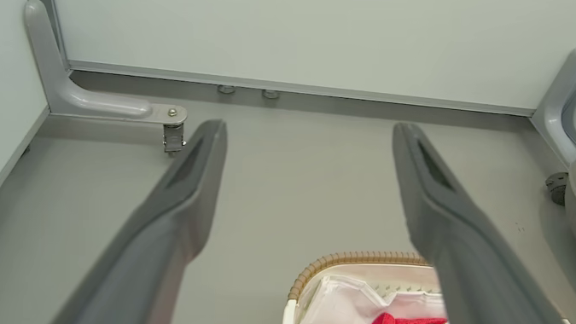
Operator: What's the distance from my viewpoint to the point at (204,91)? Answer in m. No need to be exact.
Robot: 0.86
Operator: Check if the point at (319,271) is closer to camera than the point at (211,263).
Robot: Yes
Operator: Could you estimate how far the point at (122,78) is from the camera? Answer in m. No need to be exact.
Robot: 0.82
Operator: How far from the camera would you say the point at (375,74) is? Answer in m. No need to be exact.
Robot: 0.78
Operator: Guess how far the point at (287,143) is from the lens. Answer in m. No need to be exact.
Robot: 0.79
